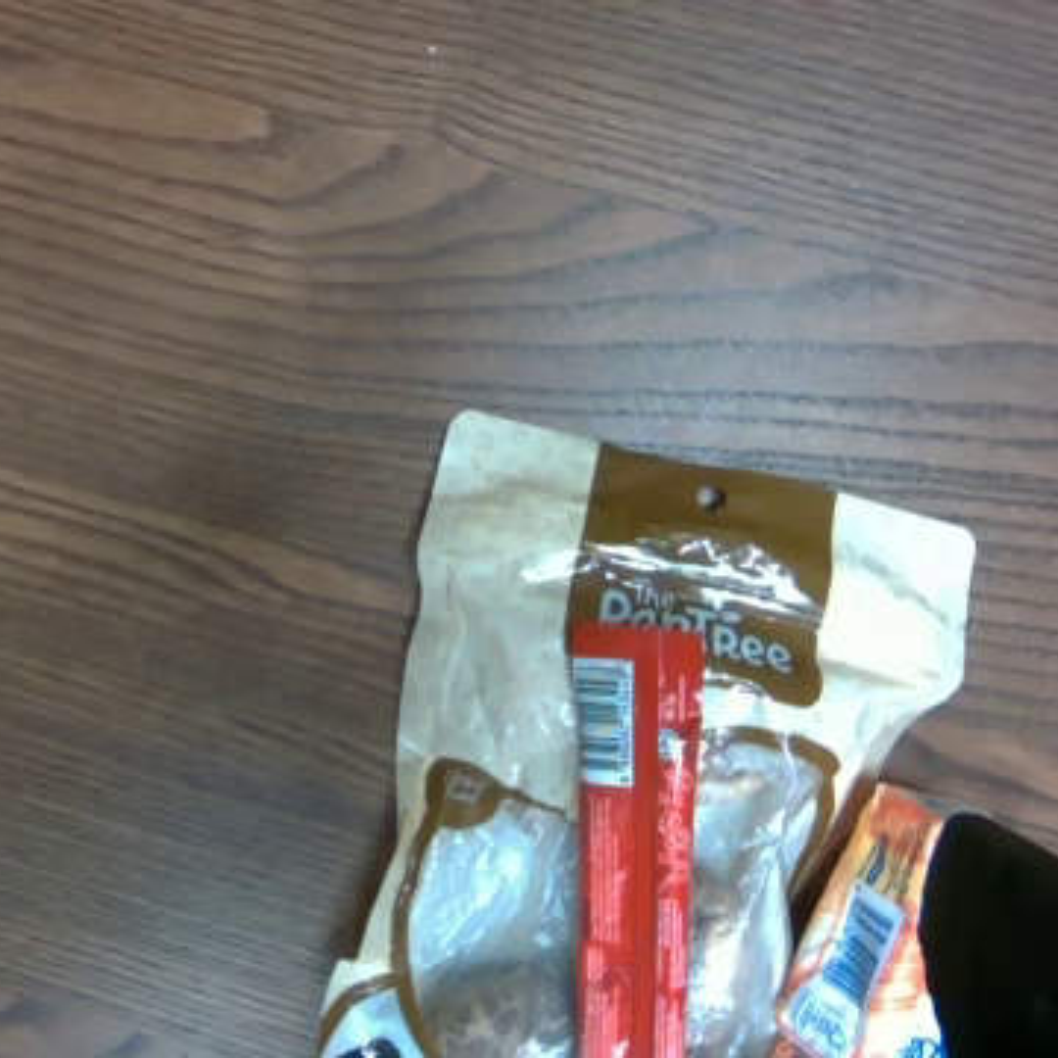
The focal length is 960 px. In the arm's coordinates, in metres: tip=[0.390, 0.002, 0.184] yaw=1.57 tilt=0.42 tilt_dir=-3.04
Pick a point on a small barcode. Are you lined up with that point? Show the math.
Small barcode: pixel (606, 677)
Where the gripper would land: (427, 623)
Gap right in the picture ≈ 0.047 m
Gap up in the picture ≈ -0.010 m
Picture right, in the arm's axes = (cos(yaw), sin(yaw)) = (cos(1.57), sin(1.57)) = (0.001, 1.000)
Picture up, in the arm's axes = (-sin(yaw), cos(yaw)) = (-1.000, 0.001)
Move = gap right * picture right + gap up * picture up = 0.047 * (0.001, 1.000) + (-0.010) * (-1.000, 0.001) = (0.010, 0.047) m
Goal = tip + move = (0.390, 0.002) + (0.010, 0.047) = (0.400, 0.049) m
Distance to move = sqrt(0.010^2 + 0.047^2) = 0.048 m
Lined up (within 0.02 m)? 0.048 >= 0.02, so no
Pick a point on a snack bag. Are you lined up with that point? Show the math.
Snack bag: pixel (586, 530)
Where the gripper would land: (427, 623)
Gap right in the picture ≈ 0.044 m
Gap up in the picture ≈ 0.027 m
Picture right, in the arm's axes = (cos(yaw), sin(yaw)) = (cos(1.57), sin(1.57)) = (0.001, 1.000)
Picture up, in the arm's axes = (-sin(yaw), cos(yaw)) = (-1.000, 0.001)
Move = gap right * picture right + gap up * picture up = 0.044 * (0.001, 1.000) + 0.027 * (-1.000, 0.001) = (-0.027, 0.044) m
Goal = tip + move = (0.390, 0.002) + (-0.027, 0.044) = (0.363, 0.046) m
Distance to move = sqrt((-0.027)^2 + 0.044^2) = 0.052 m
Lined up (within 0.02 m)? 0.052 >= 0.02, so no
